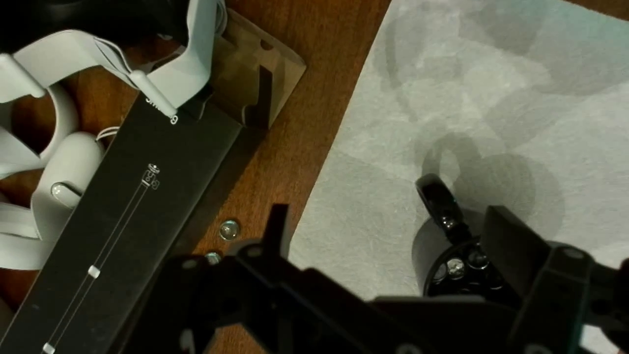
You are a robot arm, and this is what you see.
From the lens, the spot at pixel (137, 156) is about 0.273m away.
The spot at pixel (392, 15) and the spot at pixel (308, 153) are 0.134m apart.
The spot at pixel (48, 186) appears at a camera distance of 0.323m.
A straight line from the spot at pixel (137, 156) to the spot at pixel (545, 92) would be 0.319m long.
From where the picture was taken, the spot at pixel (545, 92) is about 0.284m away.
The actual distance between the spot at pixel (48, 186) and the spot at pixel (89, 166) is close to 0.039m.
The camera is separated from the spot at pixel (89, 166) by 0.326m.
